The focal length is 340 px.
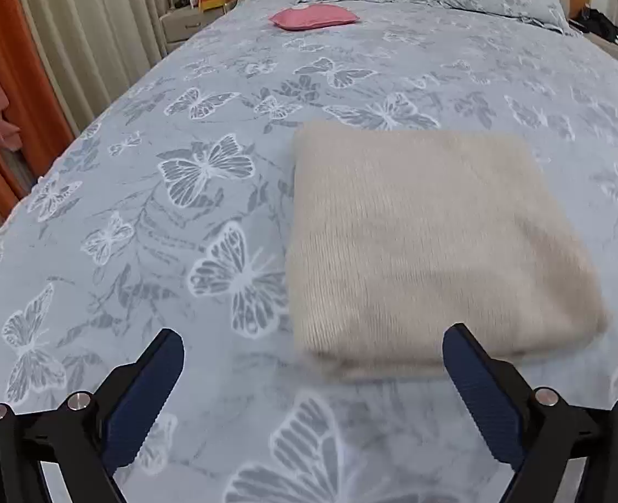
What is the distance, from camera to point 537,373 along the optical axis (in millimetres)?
209

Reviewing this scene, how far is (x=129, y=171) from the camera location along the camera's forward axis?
0.41 metres

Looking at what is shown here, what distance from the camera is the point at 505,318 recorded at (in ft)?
0.61

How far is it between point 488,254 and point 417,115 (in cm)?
30.9

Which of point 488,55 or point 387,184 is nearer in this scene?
point 387,184

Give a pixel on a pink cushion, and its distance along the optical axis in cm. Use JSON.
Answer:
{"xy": [314, 17], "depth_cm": 78.4}

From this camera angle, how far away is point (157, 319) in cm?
26.8

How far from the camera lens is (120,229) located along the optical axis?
0.34 meters

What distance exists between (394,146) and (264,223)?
0.472 ft

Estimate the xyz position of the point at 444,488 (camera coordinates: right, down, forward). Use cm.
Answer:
(8.8, 15.7, 16.9)

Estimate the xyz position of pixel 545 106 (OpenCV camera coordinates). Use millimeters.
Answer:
(435, -259, 465)

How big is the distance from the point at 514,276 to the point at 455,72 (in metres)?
0.53

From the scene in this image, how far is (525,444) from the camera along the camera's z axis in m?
0.06

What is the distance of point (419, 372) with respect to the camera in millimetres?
213

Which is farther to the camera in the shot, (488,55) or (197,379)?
(488,55)

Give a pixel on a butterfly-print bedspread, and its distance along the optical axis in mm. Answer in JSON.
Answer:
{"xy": [213, 171], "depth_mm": 389}

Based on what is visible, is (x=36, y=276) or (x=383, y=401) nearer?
(x=383, y=401)

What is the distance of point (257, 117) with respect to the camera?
1.527 feet

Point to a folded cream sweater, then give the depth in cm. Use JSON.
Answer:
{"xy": [427, 237], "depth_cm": 21.5}

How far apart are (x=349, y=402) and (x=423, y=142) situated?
0.792 ft
